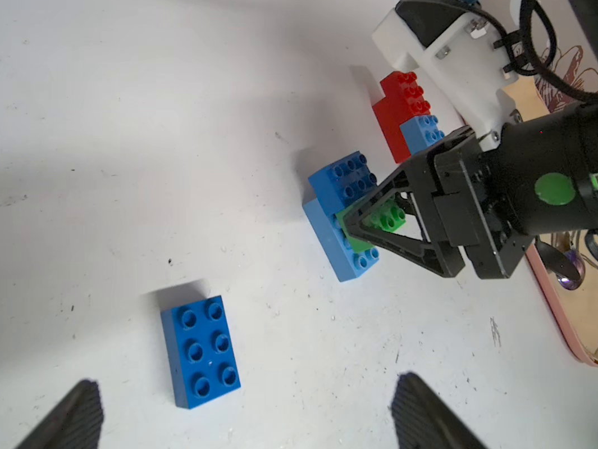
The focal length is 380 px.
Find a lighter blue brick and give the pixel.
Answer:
(340, 250)

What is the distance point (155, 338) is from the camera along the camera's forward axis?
21.3 centimetres

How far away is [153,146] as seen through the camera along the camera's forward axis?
0.240m

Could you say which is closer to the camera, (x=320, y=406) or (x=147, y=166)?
(x=147, y=166)

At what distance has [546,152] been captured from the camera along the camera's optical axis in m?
0.197

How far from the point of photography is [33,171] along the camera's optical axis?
191mm

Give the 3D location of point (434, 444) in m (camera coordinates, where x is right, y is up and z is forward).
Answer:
(0.026, -0.040, 0.086)

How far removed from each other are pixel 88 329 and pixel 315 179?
17.9 cm

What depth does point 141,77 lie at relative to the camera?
24.8 cm

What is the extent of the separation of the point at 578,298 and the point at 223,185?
494 mm

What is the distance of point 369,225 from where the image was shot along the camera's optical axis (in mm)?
276

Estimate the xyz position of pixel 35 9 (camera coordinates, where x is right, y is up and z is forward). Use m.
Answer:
(-0.173, 0.131, 0.212)

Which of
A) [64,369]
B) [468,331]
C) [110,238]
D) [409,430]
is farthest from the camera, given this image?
[468,331]

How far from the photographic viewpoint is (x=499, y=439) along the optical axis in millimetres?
374

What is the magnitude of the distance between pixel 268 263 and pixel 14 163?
6.68 inches

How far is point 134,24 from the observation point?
25.6 centimetres

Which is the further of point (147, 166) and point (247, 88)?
point (247, 88)

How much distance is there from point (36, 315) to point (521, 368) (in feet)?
1.424

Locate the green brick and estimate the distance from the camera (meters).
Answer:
(387, 219), 0.280 meters
